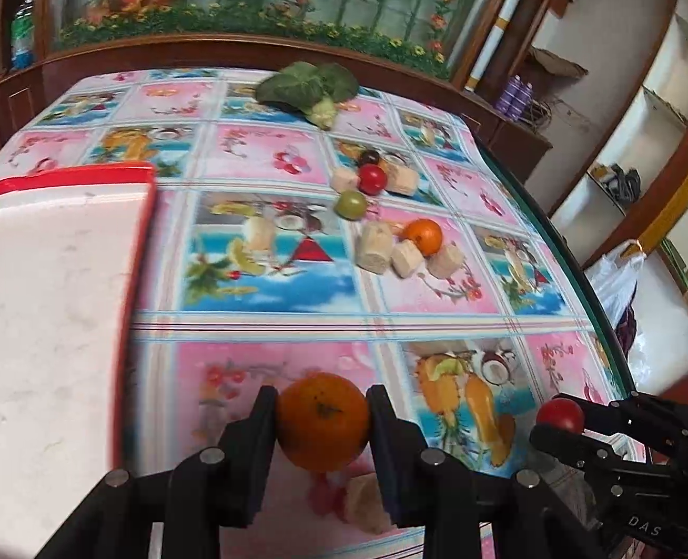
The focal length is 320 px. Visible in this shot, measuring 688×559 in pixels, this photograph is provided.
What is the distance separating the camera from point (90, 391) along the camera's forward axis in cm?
12.9

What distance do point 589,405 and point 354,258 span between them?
0.210 m

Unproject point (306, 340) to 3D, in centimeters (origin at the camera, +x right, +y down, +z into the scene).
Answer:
(-2.3, 3.8, 19.8)

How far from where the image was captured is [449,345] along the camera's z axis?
233 mm

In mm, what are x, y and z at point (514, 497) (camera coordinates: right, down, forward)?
(41, 49, 54)

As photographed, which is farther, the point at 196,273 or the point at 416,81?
the point at 416,81

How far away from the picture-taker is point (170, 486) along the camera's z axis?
0.178ft

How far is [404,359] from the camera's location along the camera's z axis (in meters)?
0.212

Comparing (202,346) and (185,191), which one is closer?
(202,346)

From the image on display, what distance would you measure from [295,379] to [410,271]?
0.122 metres

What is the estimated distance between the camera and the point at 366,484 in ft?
0.422

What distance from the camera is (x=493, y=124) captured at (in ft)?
4.121

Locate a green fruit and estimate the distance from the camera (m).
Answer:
(352,204), 0.274 m

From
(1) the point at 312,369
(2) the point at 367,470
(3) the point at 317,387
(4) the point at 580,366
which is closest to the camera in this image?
(3) the point at 317,387

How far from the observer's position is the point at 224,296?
200 millimetres

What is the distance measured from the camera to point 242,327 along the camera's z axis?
0.190 meters

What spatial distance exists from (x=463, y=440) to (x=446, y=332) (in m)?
0.085

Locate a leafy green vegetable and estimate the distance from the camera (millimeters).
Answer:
(310, 87), 375 millimeters

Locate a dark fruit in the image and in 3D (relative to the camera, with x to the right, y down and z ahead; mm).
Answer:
(370, 158), at (31, -136, 345)

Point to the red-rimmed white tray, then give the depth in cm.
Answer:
(131,265), 15.7 cm

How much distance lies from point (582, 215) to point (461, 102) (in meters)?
0.735
